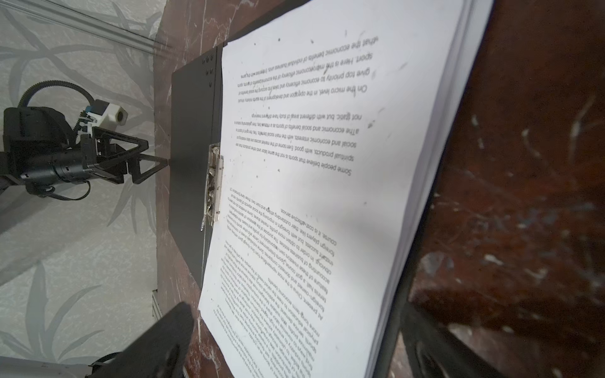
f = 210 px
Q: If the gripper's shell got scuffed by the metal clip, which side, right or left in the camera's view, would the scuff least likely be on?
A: right
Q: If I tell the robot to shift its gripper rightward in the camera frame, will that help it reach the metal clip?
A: no
